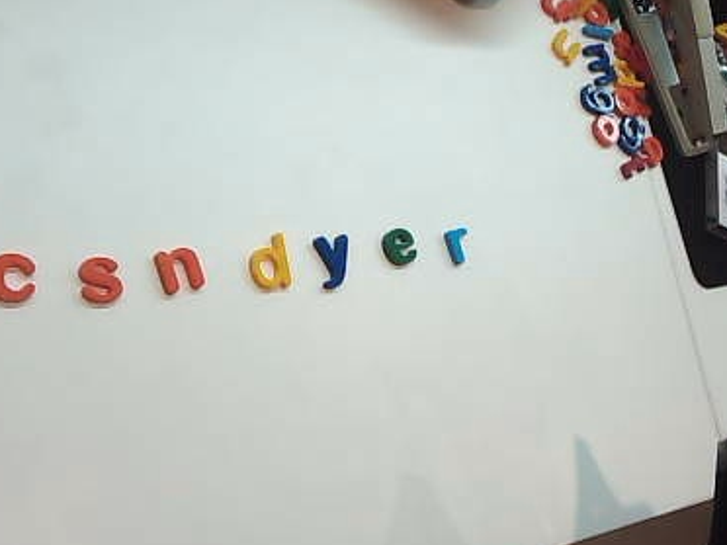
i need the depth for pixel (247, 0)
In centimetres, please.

56 centimetres

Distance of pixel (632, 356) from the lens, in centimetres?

65 centimetres

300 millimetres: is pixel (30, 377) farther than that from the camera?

yes

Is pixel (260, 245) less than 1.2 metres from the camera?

yes

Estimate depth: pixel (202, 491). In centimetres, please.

46 centimetres

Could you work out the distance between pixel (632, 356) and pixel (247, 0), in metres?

0.37 metres

